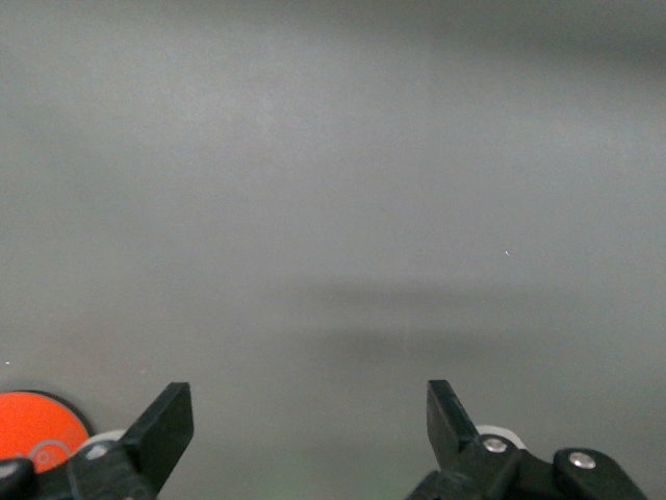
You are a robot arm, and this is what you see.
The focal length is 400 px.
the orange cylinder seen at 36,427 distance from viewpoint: 53.7cm.
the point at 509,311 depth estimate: 59.4cm.
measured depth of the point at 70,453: 54.0cm.
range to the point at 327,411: 60.7cm.
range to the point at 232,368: 58.5cm.
